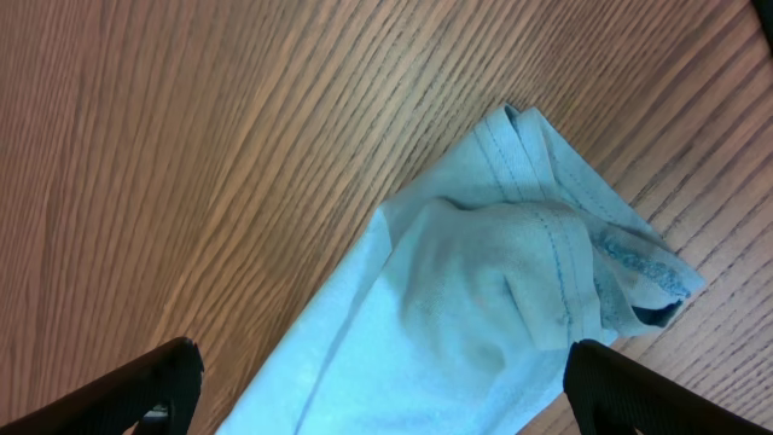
Question: Would the gripper still be short of the cloth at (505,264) after advancing 0.031 metres in the direction it points? Write 1 for yes and 0 for no.
Answer: 1

Question: Is the cloth leftward or rightward of the gripper?
Answer: right

